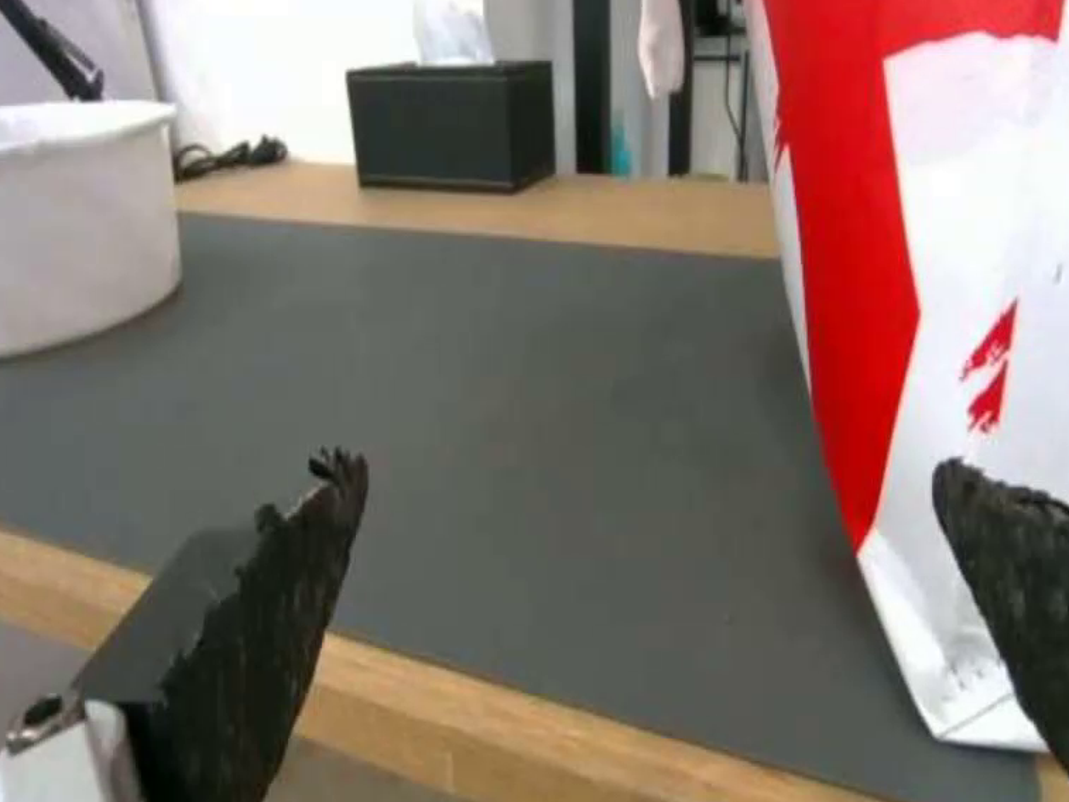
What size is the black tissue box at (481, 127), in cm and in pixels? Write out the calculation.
Real span ≈ 22.8 cm
Edge pixels: (353, 131), (552, 125)
Span in the image = √((552 − 353)² + (131 − 125)²) = 199 px
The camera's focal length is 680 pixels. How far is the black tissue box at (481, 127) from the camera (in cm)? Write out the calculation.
Distance = focal length × real span / span in the image = 680 × 22.8 / 199 = 77.9 cm
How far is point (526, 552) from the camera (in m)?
0.271
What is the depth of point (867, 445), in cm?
20.2
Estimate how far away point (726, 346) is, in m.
0.410
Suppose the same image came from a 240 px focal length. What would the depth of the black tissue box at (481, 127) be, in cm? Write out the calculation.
Distance = focal length × real span / span in the image = 240 × 22.8 / 199 = 27.5 cm
